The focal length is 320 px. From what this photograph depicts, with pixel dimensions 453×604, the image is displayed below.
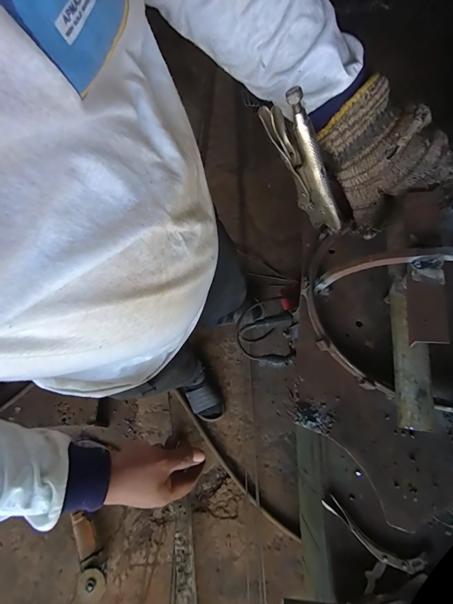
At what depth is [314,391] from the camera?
35.0cm

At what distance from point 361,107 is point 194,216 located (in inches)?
7.33

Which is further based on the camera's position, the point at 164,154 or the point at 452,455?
the point at 452,455

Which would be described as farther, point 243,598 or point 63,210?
point 243,598

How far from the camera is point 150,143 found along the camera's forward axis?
0.234 m

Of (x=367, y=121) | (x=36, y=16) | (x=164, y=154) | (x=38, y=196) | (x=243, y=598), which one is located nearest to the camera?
(x=36, y=16)

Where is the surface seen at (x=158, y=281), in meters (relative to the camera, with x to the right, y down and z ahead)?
(-0.054, -0.016, 0.251)

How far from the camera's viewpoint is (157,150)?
23.7 centimetres

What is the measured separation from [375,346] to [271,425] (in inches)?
32.46

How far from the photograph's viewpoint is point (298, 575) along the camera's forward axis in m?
0.936

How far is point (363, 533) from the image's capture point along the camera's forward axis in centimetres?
55.2

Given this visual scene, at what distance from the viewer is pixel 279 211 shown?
137.3 centimetres

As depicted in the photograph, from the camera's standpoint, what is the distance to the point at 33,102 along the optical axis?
0.492ft

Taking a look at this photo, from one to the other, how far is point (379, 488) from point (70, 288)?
1.127ft

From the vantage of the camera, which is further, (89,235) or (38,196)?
(89,235)

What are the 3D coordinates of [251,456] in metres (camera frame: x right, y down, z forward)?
(0.086, 0.526, 1.072)

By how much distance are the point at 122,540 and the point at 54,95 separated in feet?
4.003

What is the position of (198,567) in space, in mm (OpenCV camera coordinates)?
(-85, 817, 968)

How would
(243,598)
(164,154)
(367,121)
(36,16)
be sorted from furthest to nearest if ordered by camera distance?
(243,598) > (367,121) > (164,154) > (36,16)

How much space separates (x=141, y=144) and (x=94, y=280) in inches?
4.06

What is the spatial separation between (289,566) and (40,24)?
4.149 feet

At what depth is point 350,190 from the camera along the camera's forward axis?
341mm

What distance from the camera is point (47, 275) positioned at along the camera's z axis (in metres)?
0.200
